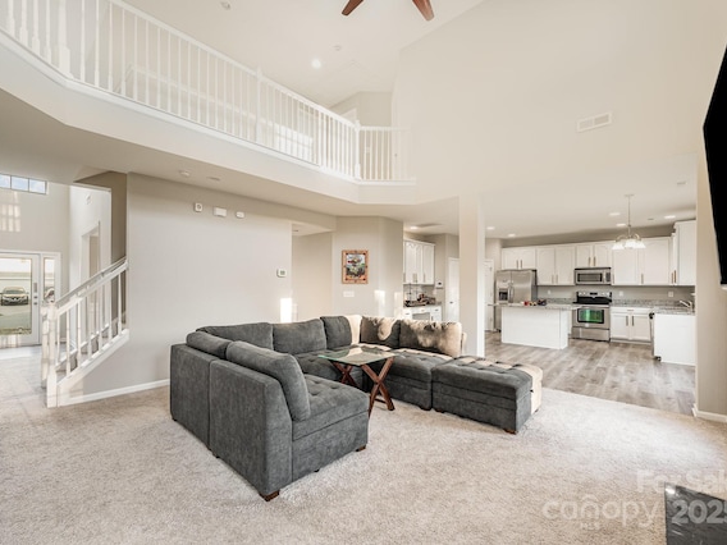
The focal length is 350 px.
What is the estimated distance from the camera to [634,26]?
3.76m

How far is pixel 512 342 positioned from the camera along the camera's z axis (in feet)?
24.7

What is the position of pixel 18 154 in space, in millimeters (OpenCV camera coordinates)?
(-3652, -1252, 3637)

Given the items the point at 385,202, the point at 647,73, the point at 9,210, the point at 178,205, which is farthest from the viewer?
the point at 9,210

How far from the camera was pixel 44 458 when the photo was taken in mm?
2594

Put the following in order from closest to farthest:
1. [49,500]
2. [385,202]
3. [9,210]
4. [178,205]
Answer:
[49,500]
[178,205]
[385,202]
[9,210]

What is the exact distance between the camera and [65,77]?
2896 mm

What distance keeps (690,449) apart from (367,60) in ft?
22.4

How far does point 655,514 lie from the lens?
2016mm

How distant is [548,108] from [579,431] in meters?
3.71

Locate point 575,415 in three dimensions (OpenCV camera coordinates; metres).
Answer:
(2.12, 1.43, 3.50)

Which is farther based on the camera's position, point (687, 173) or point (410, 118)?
point (410, 118)

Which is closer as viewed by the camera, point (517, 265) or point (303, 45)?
point (303, 45)

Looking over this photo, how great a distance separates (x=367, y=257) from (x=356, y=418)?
13.9ft

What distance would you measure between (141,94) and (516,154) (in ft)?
18.0

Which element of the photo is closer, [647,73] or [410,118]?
[647,73]

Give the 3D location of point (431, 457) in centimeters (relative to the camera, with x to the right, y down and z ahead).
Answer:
(52, 140, 263)

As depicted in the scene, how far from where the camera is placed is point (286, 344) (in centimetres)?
426

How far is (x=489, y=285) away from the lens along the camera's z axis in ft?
32.8

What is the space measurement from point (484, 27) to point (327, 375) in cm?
534

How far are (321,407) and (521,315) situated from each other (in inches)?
243

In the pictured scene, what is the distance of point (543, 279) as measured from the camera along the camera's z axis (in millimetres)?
9116

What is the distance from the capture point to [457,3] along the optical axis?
16.8ft
